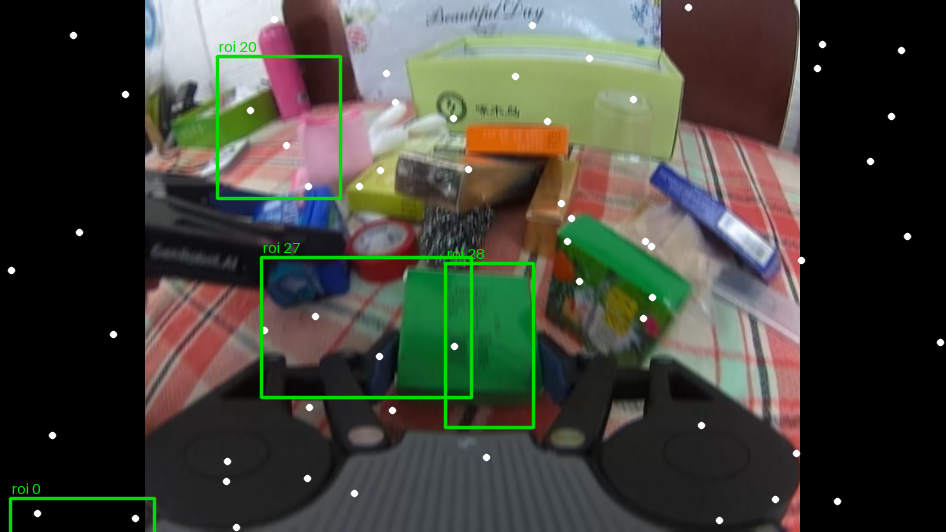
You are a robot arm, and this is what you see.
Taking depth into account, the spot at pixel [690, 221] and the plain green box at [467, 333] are 16.0 cm apart.
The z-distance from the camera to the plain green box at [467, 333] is 13.0 cm.
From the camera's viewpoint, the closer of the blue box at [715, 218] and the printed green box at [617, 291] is the printed green box.
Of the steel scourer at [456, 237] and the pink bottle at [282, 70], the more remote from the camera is the pink bottle.
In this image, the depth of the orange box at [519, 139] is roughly 20.7 cm.
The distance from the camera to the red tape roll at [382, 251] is 21.5 cm.
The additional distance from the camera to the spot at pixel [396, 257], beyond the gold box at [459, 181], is 5.8 cm.
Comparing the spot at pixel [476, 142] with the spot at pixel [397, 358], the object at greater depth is the spot at pixel [476, 142].
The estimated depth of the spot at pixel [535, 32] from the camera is 37.8 cm.
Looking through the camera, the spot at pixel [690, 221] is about 18.5 cm away.
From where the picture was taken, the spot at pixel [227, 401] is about 5.7 cm away.
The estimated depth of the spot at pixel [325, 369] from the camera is 8.2 cm.
